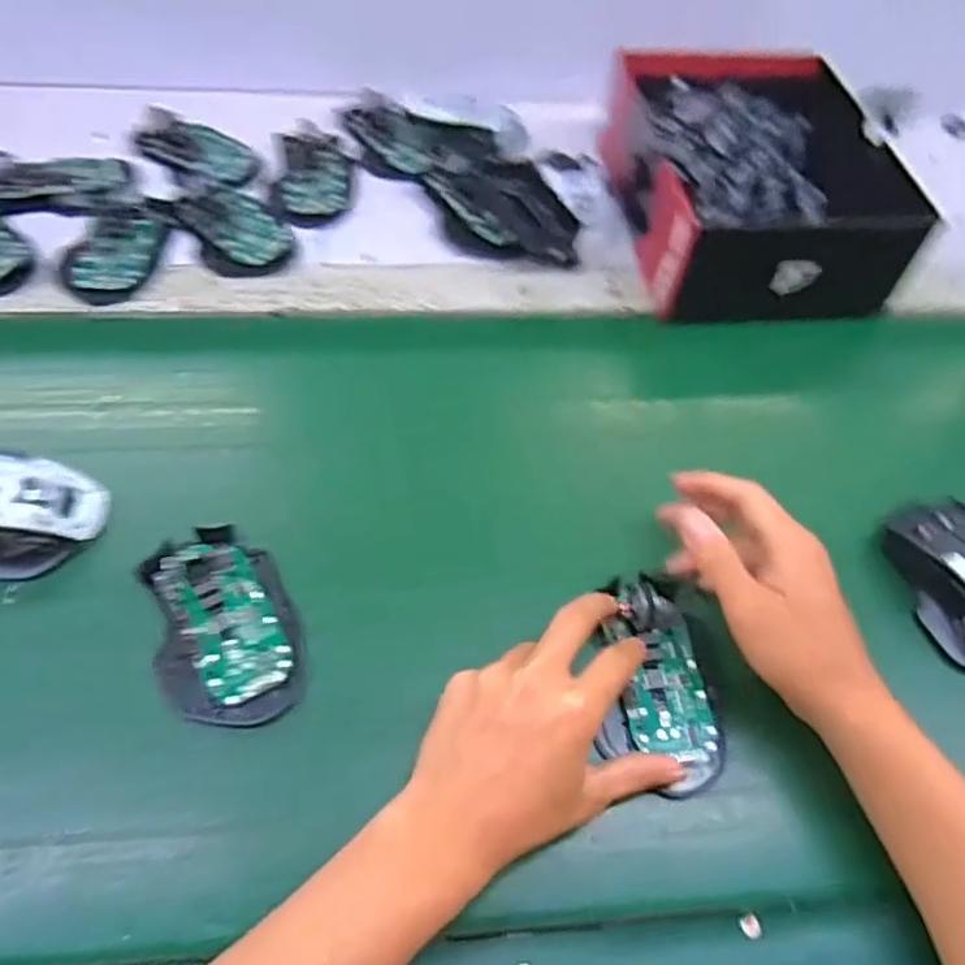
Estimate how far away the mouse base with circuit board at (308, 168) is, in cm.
63.6
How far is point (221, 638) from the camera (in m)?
0.406
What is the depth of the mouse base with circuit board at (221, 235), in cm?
59.5
